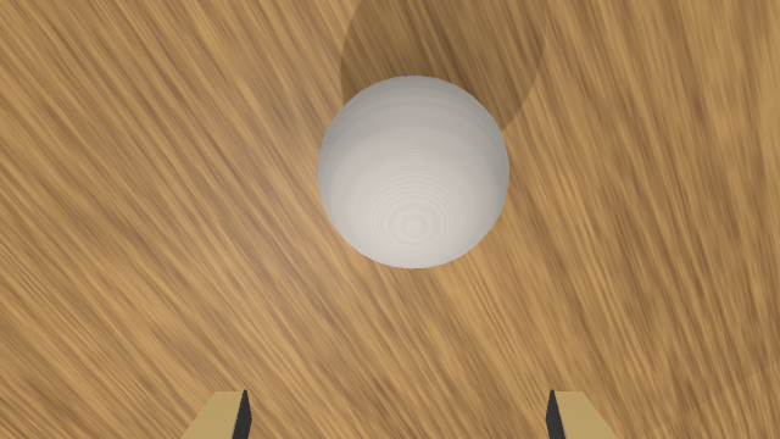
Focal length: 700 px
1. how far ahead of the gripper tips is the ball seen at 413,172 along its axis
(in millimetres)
83 millimetres.
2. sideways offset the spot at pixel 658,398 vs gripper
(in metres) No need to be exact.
0.13 metres to the right.
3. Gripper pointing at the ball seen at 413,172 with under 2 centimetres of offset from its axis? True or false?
True.
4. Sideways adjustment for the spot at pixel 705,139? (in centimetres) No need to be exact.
12 centimetres to the right.
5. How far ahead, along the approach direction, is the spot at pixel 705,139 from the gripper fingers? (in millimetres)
144 millimetres.
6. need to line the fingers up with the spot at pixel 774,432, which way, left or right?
Right.
